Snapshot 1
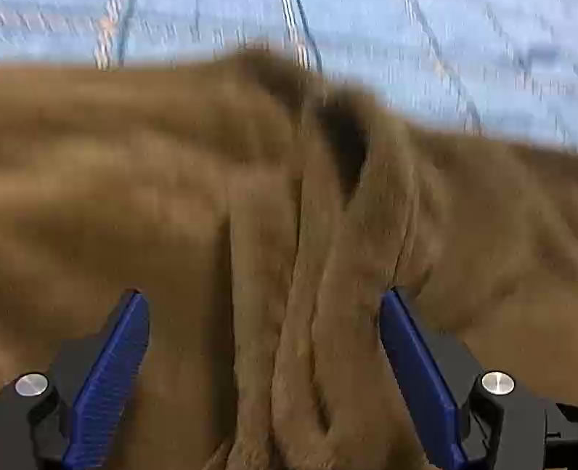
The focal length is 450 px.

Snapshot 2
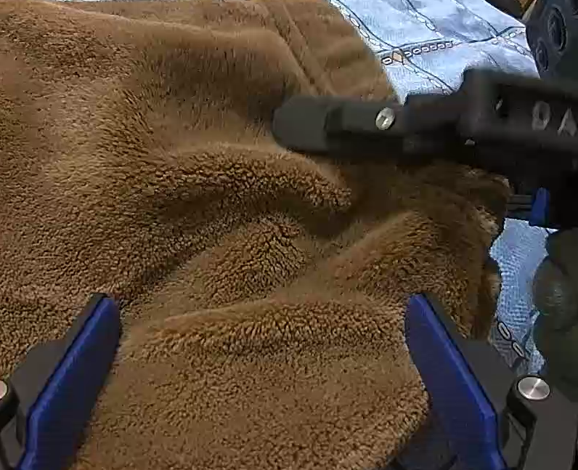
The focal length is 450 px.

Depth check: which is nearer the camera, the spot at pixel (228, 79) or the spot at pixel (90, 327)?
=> The spot at pixel (90, 327).
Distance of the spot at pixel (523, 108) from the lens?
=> 3.9 inches.
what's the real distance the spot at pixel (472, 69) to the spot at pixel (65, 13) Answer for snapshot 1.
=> 13.7 inches.
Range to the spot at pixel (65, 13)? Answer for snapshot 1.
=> 9.6 inches.
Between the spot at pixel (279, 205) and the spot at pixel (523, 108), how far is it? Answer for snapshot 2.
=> 3.2 inches.
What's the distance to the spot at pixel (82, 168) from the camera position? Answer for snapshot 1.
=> 6.5 inches.
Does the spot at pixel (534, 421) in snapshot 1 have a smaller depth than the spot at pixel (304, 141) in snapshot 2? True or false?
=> True.
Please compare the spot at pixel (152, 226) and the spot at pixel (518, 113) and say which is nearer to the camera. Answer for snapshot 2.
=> The spot at pixel (518, 113).
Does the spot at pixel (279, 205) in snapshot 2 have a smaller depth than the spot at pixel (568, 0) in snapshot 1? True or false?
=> True.
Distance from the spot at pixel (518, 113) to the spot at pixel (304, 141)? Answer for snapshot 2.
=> 2.9 inches.
